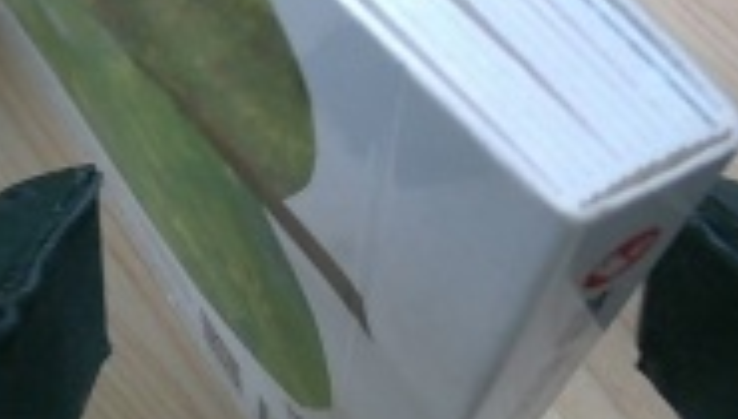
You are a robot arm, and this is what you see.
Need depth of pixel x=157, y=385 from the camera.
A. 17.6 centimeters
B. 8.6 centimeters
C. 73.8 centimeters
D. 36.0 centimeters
A
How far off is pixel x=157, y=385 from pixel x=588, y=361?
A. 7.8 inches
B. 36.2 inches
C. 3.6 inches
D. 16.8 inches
C
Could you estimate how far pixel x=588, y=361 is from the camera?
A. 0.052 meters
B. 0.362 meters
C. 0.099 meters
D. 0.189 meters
D
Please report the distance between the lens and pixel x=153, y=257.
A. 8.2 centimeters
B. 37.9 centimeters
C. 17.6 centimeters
C
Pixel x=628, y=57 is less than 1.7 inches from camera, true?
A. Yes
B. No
B
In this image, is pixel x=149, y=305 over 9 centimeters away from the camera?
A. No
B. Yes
B
